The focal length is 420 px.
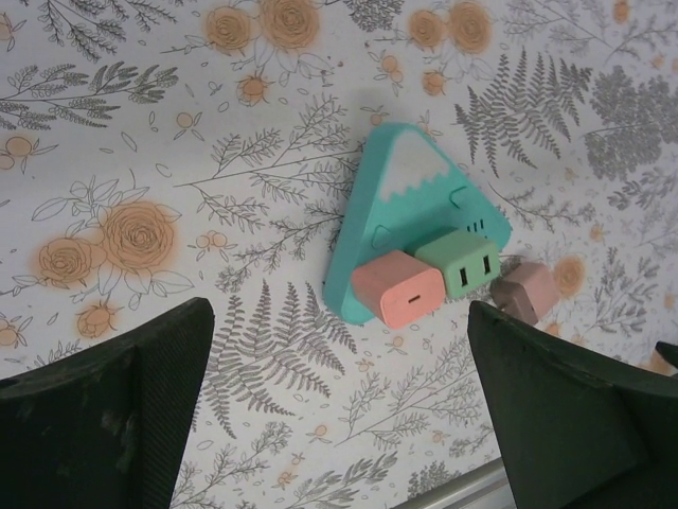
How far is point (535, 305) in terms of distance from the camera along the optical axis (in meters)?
0.340

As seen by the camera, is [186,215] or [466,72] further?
[466,72]

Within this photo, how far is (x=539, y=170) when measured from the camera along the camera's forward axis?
14.35 inches

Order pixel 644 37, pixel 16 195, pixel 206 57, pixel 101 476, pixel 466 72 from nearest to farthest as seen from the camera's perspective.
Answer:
pixel 101 476
pixel 16 195
pixel 206 57
pixel 466 72
pixel 644 37

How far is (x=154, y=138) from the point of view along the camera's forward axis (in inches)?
9.95

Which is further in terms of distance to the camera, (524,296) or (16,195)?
(524,296)

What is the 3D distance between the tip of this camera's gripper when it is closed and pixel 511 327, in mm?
60

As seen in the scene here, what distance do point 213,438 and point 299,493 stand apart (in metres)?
0.082

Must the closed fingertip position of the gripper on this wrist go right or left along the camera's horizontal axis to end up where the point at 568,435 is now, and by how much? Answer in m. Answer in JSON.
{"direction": "right", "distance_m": 0.045}

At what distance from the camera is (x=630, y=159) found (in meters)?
0.406

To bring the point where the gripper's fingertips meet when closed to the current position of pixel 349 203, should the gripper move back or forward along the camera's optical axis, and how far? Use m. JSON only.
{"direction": "forward", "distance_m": 0.133}

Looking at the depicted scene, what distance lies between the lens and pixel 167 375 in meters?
0.112

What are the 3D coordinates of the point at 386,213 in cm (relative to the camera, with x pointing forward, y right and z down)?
(26.6, 3.3, -2.7)

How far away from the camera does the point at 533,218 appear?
0.367 meters

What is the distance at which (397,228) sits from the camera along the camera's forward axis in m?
0.272

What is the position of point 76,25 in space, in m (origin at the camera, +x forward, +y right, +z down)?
(0.233, -0.147, -0.130)

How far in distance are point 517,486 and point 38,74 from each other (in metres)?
0.293

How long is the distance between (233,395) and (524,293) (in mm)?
239

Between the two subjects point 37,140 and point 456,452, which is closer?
point 37,140

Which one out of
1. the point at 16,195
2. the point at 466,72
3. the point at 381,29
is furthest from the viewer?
the point at 466,72

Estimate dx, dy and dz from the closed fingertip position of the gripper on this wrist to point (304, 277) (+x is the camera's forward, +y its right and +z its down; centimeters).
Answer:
(14.6, -2.3, -0.3)

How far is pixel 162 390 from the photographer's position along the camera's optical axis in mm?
108

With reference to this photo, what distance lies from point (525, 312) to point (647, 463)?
0.299m

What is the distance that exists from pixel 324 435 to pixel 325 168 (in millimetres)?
198

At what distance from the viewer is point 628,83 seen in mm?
395

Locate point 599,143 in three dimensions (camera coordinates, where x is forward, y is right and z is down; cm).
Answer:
(38.8, 24.9, -10.5)

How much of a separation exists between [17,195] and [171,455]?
0.198 meters
